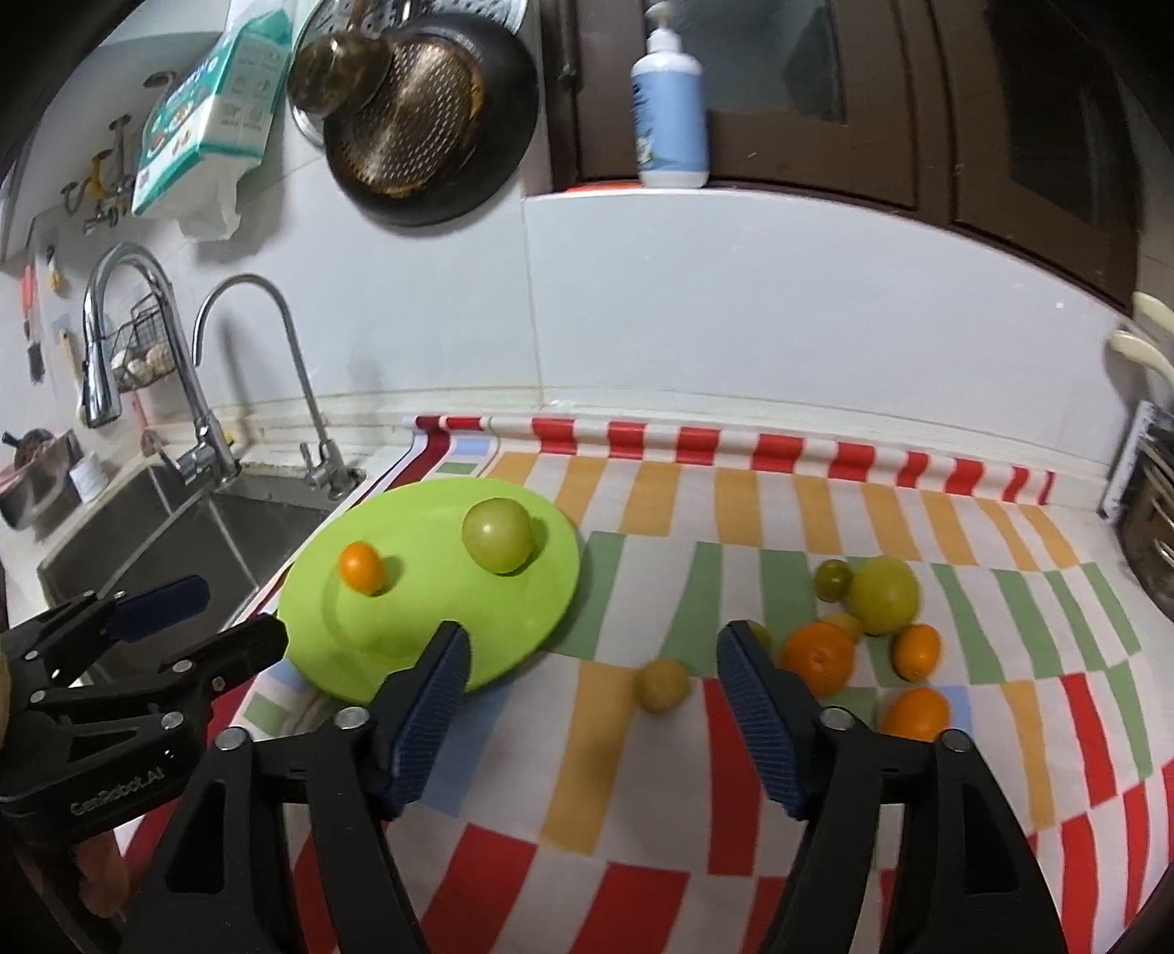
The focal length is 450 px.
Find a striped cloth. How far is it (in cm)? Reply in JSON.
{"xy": [577, 823], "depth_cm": 17.1}
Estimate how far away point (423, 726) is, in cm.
7.9
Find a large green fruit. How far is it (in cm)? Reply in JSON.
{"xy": [886, 591], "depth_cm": 22.1}
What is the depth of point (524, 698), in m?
0.229
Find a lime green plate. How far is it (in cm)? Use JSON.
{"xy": [348, 637], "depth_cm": 25.5}
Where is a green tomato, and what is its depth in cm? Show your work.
Position in the image: (495, 531)
Edges: (492, 498), (503, 573)
Size in the image = sqrt((503 - 492)^2 + (573 - 498)^2) = 76 px
Physical size ≈ 5.0 cm
Distance = focal length * physical size / size in the image = 450 * 5.0 / 76 = 29.6 cm
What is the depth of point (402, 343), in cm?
43.4
